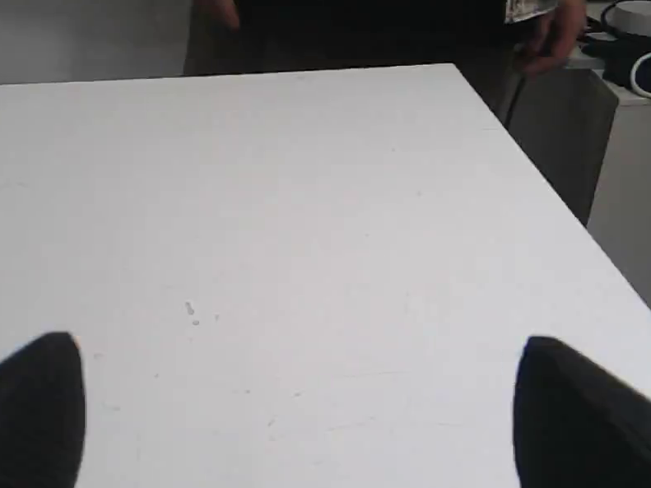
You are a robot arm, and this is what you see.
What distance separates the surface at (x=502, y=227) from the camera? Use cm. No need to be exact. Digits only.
48
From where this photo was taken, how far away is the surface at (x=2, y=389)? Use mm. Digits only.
94
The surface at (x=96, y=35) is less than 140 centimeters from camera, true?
Yes.
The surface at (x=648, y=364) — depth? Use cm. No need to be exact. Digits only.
39
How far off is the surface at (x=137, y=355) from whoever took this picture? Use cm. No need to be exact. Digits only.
38
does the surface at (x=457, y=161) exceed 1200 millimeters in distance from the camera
No.
